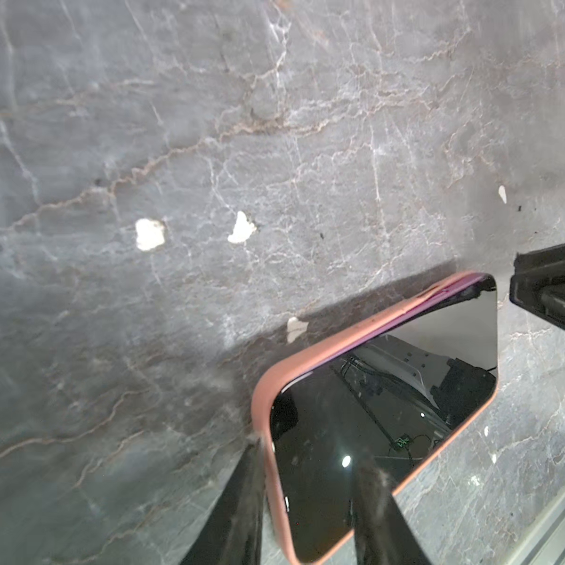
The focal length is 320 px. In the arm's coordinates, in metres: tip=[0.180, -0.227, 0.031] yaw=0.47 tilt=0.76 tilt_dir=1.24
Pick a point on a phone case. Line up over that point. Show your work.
Phone case: pixel (261, 415)
Where the gripper would land: (283, 444)
Gap right in the picture ≈ -0.008 m
Gap up in the picture ≈ 0.009 m
Picture right, in the arm's axes = (cos(yaw), sin(yaw)) = (cos(0.47), sin(0.47)) = (0.892, 0.453)
Picture up, in the arm's axes = (-sin(yaw), cos(yaw)) = (-0.453, 0.892)
Move = gap right · picture right + gap up · picture up = -0.008 · (0.892, 0.453) + 0.009 · (-0.453, 0.892) = (-0.011, 0.004) m
Target = tip + move = (0.180, -0.227) + (-0.011, 0.004) = (0.169, -0.223) m
Length of the move = √((-0.011)² + 0.004²) = 0.012 m
Lined up already (within 0.02 m)? 0.012 < 0.02, so yes
